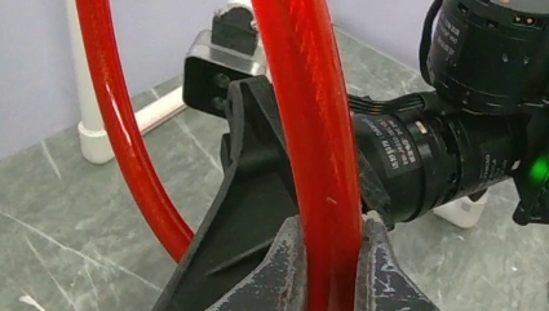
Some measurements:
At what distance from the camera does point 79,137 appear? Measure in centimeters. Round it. 62 centimeters
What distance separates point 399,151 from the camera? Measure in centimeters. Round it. 24 centimeters
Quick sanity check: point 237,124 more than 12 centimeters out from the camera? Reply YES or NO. YES
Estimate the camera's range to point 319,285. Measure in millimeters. 96 millimeters
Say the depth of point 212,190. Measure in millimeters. 628 millimeters
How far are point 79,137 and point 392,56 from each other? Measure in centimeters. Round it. 53 centimeters
